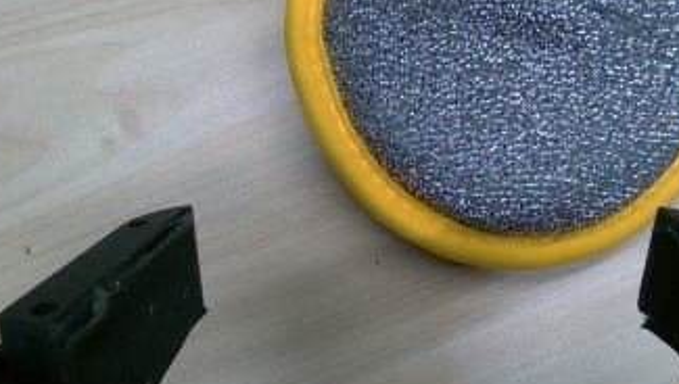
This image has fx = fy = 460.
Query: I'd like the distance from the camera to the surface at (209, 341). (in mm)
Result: Approximately 126 mm.
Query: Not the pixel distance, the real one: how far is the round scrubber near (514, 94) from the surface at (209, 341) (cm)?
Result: Close to 10.4 cm.
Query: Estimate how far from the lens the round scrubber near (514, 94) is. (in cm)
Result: The camera is 11.1 cm from the round scrubber near (514, 94).
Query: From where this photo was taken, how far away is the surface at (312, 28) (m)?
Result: Close to 0.115 m.
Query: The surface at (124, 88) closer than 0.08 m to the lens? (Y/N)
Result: N.
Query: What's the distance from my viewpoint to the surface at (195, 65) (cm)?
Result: I'd estimate 13.7 cm.
